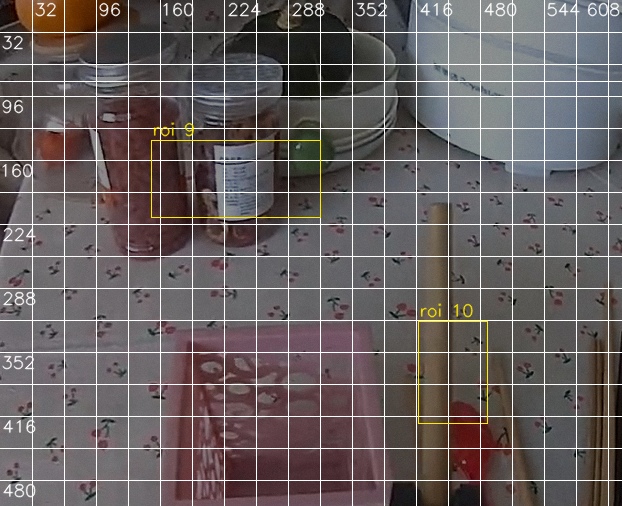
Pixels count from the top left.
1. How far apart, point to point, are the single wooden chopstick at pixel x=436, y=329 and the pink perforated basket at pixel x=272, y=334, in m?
0.091
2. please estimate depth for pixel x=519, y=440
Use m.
0.289
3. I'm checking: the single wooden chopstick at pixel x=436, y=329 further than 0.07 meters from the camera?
Yes.
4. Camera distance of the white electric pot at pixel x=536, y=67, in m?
0.393
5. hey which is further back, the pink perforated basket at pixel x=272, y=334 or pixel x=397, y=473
pixel x=397, y=473
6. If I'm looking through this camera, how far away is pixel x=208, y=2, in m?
0.564
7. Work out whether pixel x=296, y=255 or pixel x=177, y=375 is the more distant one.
pixel x=296, y=255
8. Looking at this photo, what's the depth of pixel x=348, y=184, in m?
0.449
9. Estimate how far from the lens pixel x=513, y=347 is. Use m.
0.337
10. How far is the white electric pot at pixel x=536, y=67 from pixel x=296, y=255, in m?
0.223
